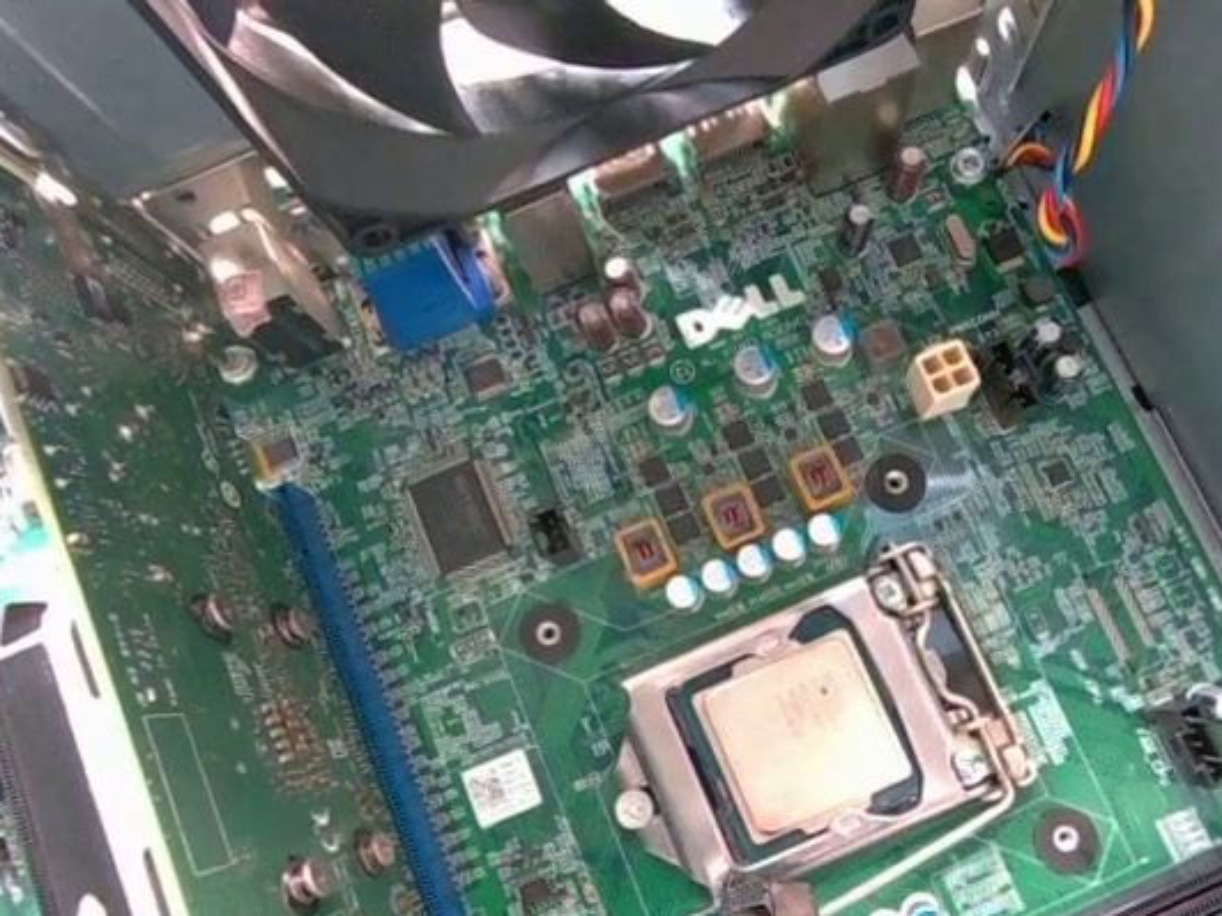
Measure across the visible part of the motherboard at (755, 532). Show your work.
True size: about 18.0 cm
Edge pixels: (97, 639), (1158, 467)
Apparent size = sqrt((1158 - 97)^2 + (639 - 467)^2) = 1075 px
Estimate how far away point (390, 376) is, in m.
0.188
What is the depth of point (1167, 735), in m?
0.168
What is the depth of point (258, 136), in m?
0.107
